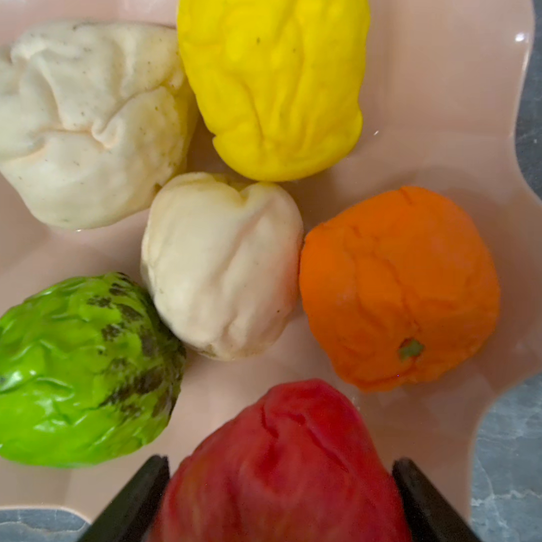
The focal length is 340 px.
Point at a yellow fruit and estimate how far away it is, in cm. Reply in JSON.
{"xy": [272, 40], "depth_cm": 9.3}
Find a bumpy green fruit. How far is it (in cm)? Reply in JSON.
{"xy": [79, 361], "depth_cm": 10.2}
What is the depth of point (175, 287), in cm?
11.5
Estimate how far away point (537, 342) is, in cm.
11.4
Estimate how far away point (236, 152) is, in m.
0.117
